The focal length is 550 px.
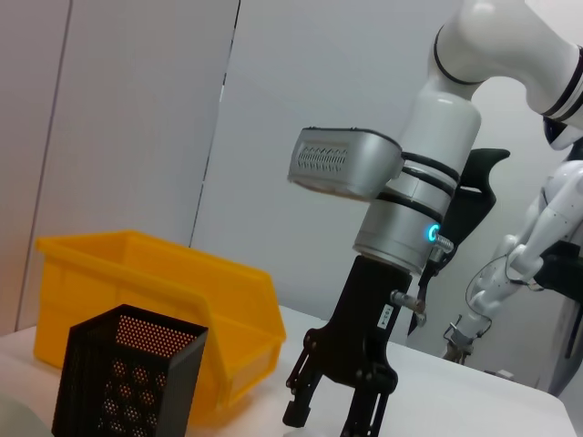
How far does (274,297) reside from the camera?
1.880ft

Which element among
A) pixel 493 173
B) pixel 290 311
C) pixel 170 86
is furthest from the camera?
pixel 493 173

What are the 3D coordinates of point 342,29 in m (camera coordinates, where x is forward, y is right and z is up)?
(0.873, 0.088, 0.300)

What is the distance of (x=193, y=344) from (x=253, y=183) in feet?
1.86

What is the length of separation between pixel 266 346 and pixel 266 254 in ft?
1.33

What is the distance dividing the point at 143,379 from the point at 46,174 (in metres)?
0.30

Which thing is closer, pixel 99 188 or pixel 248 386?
pixel 248 386

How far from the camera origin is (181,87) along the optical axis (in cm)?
78.8

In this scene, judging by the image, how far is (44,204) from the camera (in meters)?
0.58

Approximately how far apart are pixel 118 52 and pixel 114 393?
1.360 ft

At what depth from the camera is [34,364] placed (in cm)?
52.5

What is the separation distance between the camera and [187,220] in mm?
923

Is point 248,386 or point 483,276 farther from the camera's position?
point 483,276

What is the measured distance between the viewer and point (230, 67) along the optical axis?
91.8 centimetres

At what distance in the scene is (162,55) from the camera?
28.26 inches

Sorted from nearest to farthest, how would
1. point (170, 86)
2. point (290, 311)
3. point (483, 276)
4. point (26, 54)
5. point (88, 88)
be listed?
1. point (26, 54)
2. point (88, 88)
3. point (170, 86)
4. point (290, 311)
5. point (483, 276)

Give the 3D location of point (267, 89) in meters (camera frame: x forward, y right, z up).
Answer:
(0.909, -0.030, 0.215)

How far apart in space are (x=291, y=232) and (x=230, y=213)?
0.363 feet

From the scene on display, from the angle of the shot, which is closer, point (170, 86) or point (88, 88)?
point (88, 88)

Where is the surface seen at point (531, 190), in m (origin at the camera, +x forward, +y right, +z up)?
(2.428, 1.067, 0.132)

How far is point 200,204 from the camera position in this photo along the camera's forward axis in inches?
37.55

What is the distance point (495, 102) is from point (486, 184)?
362 mm

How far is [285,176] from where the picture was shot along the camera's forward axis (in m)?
0.92
